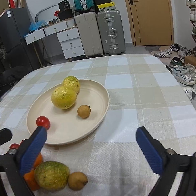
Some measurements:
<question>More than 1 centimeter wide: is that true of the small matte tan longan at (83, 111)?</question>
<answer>yes</answer>
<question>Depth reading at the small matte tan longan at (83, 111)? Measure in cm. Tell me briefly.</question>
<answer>The small matte tan longan at (83, 111) sits about 21.9 centimeters away.</answer>
